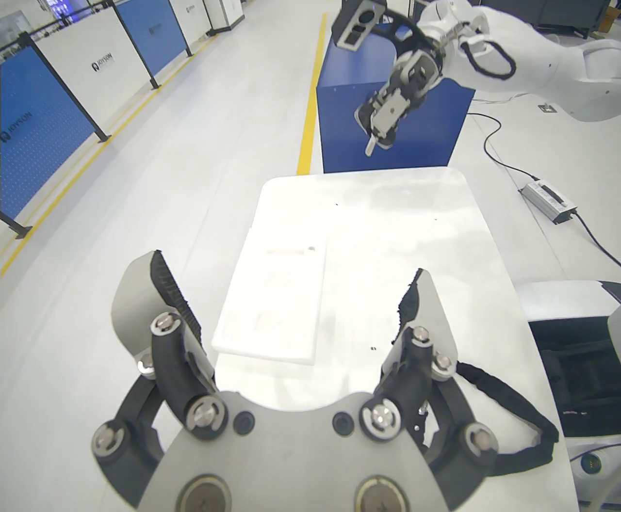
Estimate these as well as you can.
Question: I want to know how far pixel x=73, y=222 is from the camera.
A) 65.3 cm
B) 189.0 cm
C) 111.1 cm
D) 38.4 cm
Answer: B

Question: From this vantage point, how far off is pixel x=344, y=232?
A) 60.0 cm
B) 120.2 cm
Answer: A

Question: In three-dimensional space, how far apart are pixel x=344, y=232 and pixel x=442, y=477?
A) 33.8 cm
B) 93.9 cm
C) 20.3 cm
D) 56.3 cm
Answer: D

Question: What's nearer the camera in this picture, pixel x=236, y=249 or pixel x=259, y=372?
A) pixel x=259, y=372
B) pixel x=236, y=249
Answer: A

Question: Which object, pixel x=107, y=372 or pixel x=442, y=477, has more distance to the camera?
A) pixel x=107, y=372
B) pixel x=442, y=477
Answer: A

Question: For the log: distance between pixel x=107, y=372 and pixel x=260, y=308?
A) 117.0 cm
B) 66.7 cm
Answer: A

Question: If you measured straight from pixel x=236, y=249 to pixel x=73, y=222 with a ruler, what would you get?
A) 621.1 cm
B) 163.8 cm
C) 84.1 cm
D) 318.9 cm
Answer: B

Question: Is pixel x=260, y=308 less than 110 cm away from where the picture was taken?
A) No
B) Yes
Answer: B

